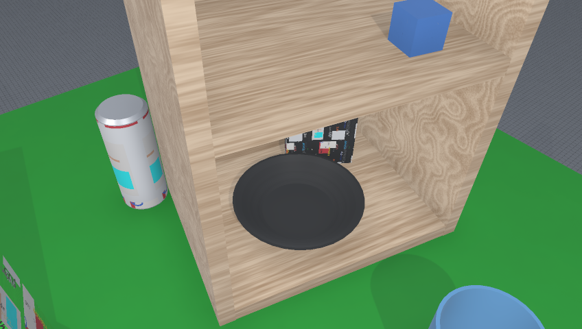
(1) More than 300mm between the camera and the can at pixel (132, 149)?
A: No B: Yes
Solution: B
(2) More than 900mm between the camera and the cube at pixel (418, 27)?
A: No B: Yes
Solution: A
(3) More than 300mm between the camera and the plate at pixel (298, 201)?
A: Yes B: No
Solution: A
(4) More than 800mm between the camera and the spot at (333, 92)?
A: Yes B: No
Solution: B
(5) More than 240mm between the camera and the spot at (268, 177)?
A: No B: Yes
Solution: B
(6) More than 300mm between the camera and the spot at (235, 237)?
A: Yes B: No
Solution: A
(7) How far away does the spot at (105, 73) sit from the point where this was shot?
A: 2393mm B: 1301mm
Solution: A
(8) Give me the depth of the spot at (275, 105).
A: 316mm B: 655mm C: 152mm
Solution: A
